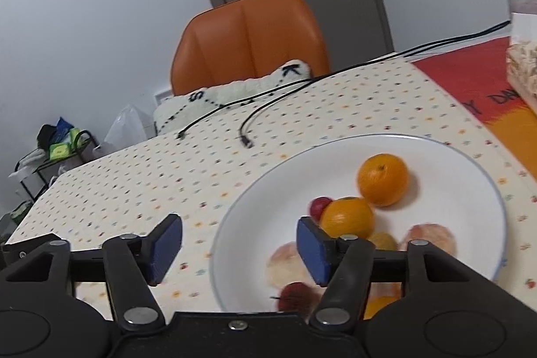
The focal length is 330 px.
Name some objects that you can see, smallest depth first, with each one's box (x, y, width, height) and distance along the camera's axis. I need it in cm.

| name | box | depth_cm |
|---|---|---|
| dark red fruit | [277, 282, 42, 35] | 17.9 |
| pale pink round fruit | [400, 223, 57, 33] | 17.9 |
| white plate | [210, 134, 297, 178] | 20.7 |
| orange fruit | [319, 197, 56, 41] | 20.9 |
| pale pink round fruit | [266, 242, 47, 48] | 21.2 |
| orange fruit | [357, 154, 52, 53] | 23.0 |
| dark red fruit | [309, 197, 24, 27] | 24.4 |
| white patterned pillow | [154, 60, 156, 75] | 88.8 |
| white plastic bag | [104, 105, 43, 48] | 164.0 |

